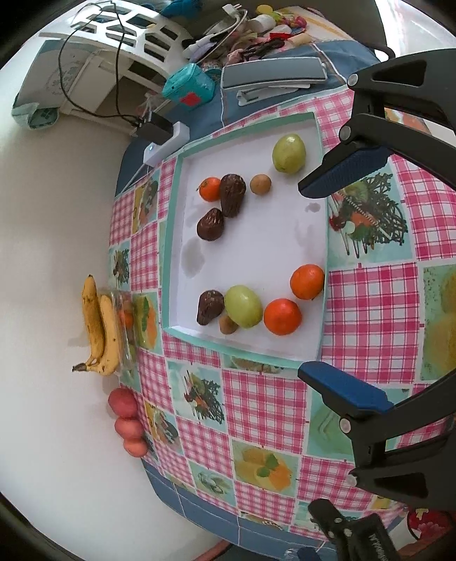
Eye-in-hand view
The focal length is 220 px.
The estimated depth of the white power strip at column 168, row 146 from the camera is 13.4 in.
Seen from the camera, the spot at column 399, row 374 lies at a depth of 6.3 in.
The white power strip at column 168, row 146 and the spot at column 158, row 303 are 11.9 in apart.
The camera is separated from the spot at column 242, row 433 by 10.4 in.
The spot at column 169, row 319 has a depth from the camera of 12.5 in.
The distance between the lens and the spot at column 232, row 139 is 10.3 in.
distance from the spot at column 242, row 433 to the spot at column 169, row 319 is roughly 8.3 in
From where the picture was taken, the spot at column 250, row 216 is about 10.2 in away.
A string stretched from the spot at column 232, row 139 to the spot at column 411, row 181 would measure 9.5 in.
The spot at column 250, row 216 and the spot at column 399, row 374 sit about 9.9 in from each other.
